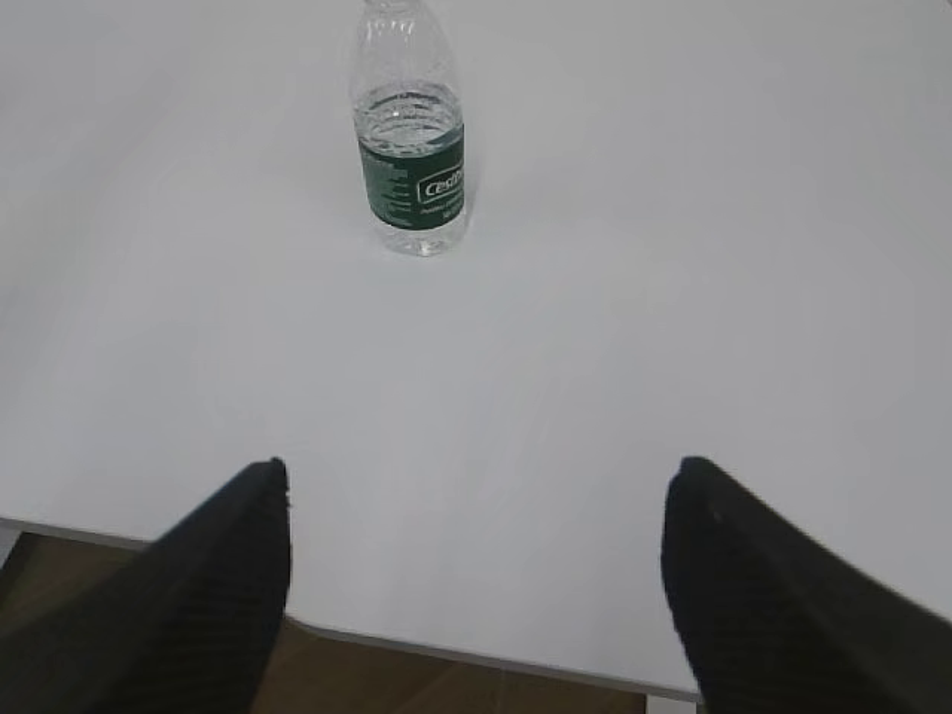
Relative to the gripper, the bottle at [409, 134] is on the left.
